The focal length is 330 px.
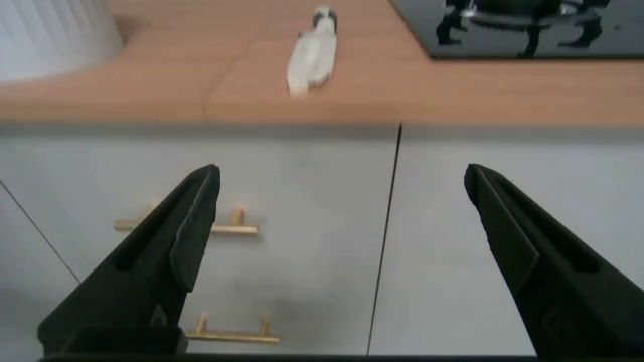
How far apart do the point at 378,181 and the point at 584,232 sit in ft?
0.899

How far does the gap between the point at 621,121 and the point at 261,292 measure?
18.22 inches

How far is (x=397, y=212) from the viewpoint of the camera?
385 mm

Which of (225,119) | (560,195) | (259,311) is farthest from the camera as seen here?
(259,311)

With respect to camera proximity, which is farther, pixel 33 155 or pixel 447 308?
pixel 447 308

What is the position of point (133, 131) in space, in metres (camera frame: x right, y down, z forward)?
(-0.172, -0.046, 0.300)

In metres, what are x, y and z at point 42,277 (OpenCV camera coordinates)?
(-0.409, 0.141, 0.480)

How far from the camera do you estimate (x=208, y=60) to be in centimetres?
31.3

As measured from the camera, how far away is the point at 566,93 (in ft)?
0.871

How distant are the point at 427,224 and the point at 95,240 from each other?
412 mm

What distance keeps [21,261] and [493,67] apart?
62.6cm

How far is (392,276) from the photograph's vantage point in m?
0.477

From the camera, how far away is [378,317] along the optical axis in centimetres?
56.8

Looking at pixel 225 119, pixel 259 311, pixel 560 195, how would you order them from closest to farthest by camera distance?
1. pixel 225 119
2. pixel 560 195
3. pixel 259 311

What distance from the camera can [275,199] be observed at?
0.367 metres

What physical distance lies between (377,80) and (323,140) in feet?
0.240

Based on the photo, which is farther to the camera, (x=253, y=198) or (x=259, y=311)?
(x=259, y=311)

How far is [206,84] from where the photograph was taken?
277 millimetres

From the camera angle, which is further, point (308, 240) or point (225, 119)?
point (308, 240)

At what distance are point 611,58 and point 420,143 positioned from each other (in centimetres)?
19.7

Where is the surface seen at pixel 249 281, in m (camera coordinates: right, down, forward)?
(-0.105, 0.147, 0.482)

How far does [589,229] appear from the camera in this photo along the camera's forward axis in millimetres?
398

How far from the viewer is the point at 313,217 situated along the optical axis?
1.277 ft
